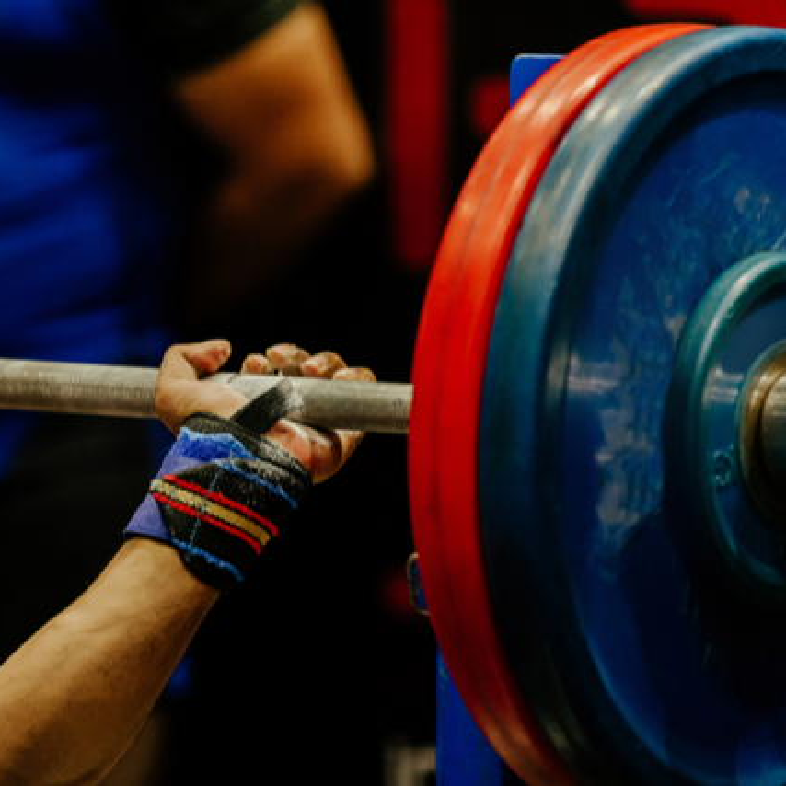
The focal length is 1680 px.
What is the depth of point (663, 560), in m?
1.004
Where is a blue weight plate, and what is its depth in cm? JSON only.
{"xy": [728, 453], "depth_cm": 101.2}
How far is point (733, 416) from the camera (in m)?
1.010
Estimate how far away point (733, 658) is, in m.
1.037
